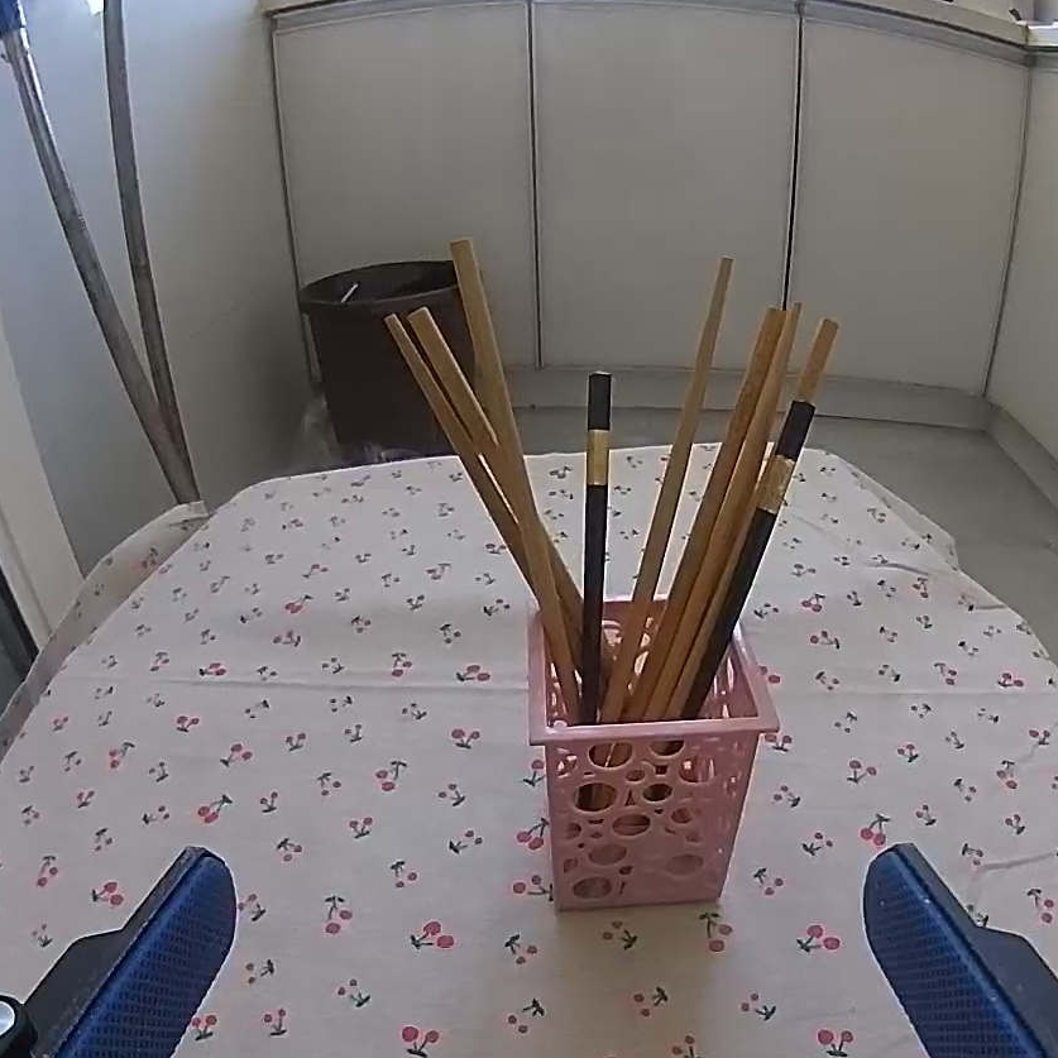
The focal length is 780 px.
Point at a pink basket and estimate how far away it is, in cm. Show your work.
Location: (641, 799)
Opposite edges: (548, 764), (753, 762)
Size in pixels = sqrt((753 - 548)**2 + (764 - 762)**2) = 205 px
Physical size ~ 6.7 cm
Depth = focal length * physical size / size in pixels = 780 * 6.7 / 205 = 25.5 cm
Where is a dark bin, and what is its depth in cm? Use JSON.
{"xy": [374, 400], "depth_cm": 99.2}
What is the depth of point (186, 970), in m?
0.087
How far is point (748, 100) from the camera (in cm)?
93.4
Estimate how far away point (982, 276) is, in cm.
107.0
